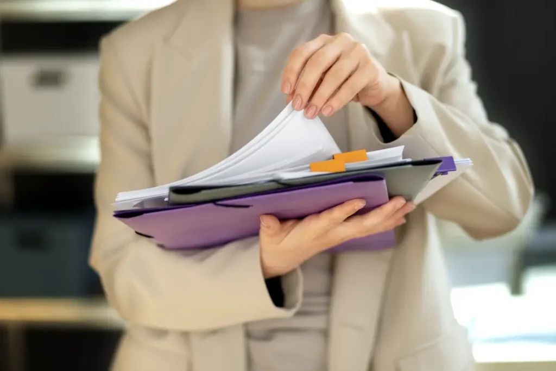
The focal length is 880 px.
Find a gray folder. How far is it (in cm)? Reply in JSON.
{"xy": [391, 172], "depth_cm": 90.4}
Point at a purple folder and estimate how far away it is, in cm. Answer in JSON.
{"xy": [250, 211], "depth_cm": 96.4}
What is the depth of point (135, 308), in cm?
115.9
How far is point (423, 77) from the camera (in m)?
1.179
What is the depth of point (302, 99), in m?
0.954
